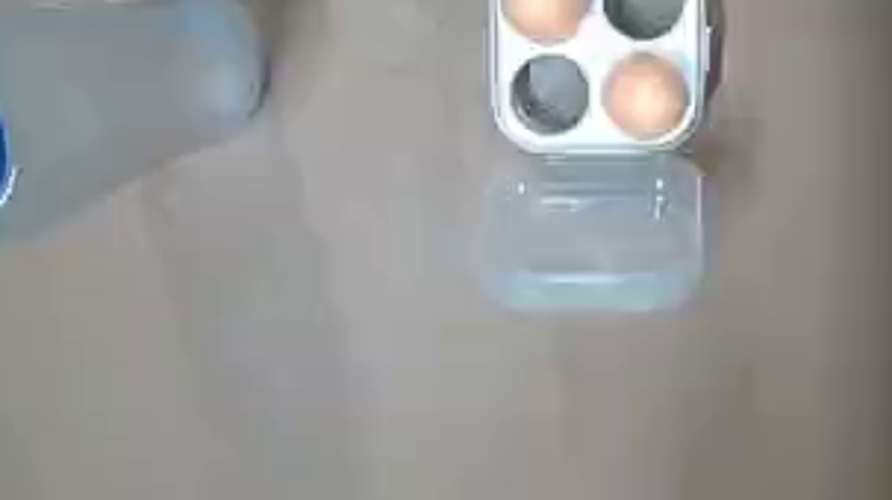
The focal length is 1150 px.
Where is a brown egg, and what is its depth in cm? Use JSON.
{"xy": [646, 92], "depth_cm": 55.0}
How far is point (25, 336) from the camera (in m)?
0.653
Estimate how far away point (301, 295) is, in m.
0.637
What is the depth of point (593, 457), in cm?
64.9
